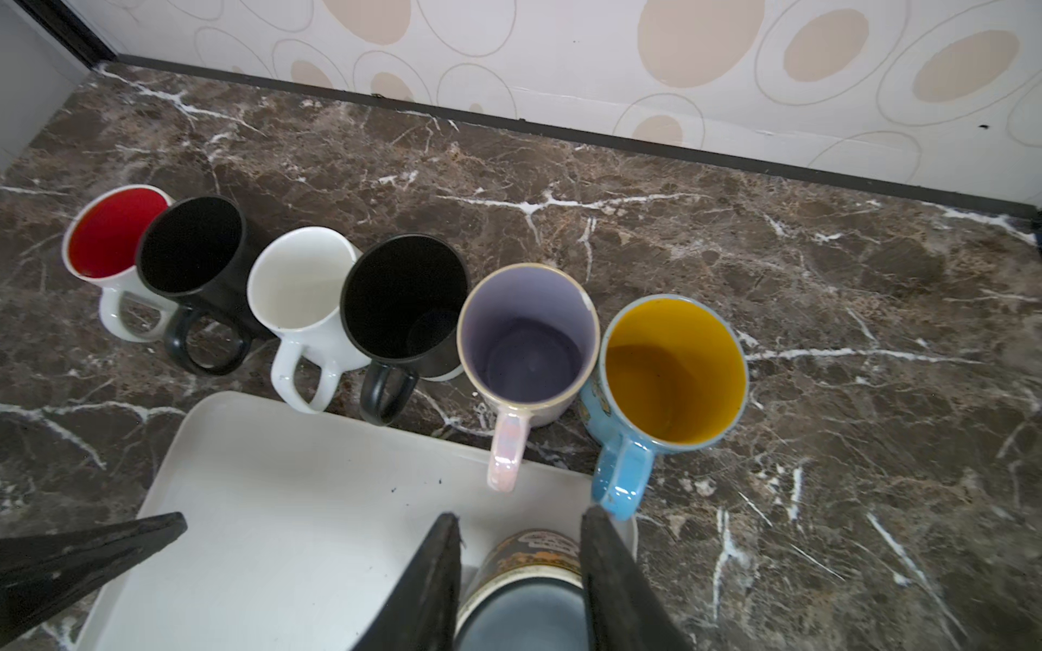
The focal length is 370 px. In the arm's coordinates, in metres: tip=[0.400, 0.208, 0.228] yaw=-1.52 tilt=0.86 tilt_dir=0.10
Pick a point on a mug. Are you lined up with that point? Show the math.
Mug: at (527, 568)
Where the gripper would land if it went straight down: (530, 500)
Error right in the image ≈ 0.000 m
Error up in the image ≈ -0.025 m
Image right, in the arm's axes = (cos(yaw), sin(yaw)) = (cos(-1.52), sin(-1.52)) = (0.051, -0.999)
Image up, in the arm's axes = (-sin(yaw), cos(yaw)) = (0.999, 0.051)
Move = error right × image right + error up × image up = 0.000 × (0.051, -0.999) + (-0.025) × (0.999, 0.051) = (-0.025, -0.001) m
New position = tip + move = (0.400, 0.208) + (-0.025, -0.001) = (0.375, 0.207) m
Length of the move = √((-0.025)² + (-0.001)²) = 0.025 m
Lined up (within 0.02 m)? 0.025 ≥ 0.02, so no
